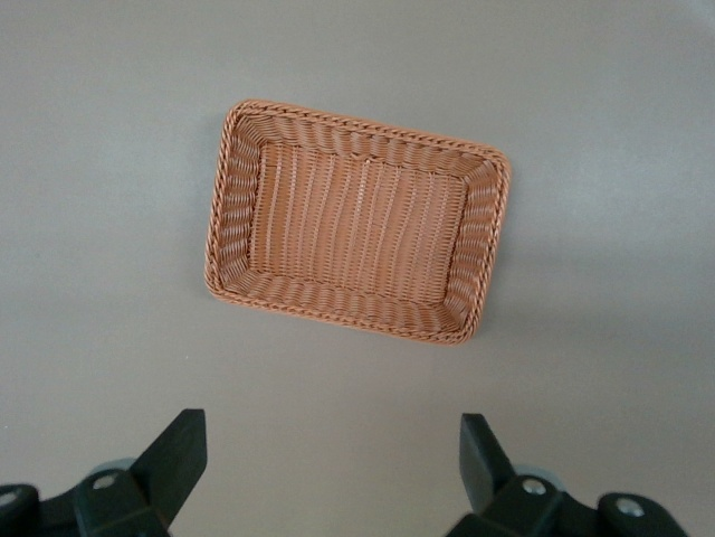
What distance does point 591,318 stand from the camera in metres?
0.597

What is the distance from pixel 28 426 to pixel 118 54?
54.9 centimetres

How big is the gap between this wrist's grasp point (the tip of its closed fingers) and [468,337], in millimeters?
400

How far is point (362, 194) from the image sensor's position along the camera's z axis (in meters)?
0.575

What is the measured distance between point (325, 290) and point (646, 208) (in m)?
0.444

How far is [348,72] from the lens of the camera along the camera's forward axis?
0.559 m

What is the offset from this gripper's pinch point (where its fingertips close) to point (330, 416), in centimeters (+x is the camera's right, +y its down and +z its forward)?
(-3.4, 14.5, 46.1)

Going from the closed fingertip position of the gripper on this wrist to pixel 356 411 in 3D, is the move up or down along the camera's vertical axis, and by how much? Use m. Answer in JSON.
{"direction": "down", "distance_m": 0.136}

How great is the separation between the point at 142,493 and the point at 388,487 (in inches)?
23.41

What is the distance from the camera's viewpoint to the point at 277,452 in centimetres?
63.5

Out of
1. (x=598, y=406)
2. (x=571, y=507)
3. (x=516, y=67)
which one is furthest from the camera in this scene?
(x=598, y=406)

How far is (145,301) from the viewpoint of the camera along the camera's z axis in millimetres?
608

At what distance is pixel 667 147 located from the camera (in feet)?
1.849

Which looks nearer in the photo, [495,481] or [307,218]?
[495,481]

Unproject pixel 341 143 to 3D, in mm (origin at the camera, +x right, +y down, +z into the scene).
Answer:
(-25, -164, 547)

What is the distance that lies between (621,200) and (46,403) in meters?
0.864

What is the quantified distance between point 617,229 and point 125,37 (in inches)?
27.49

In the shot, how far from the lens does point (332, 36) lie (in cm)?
55.4

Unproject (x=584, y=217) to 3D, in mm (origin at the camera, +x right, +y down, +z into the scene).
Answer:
(301, -75, 578)

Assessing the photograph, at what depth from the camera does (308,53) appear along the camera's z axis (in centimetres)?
55.7

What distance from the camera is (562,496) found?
104 mm

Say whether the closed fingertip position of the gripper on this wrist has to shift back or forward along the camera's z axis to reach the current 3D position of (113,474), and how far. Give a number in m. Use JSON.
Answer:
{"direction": "back", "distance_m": 0.053}

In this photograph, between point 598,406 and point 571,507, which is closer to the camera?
point 571,507

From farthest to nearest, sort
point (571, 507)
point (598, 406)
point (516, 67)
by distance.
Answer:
point (598, 406)
point (516, 67)
point (571, 507)

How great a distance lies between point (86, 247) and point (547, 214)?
2.085 feet

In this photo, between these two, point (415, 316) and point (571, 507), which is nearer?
point (571, 507)

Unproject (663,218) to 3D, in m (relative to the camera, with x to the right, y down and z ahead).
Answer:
(0.406, -0.073, 0.576)
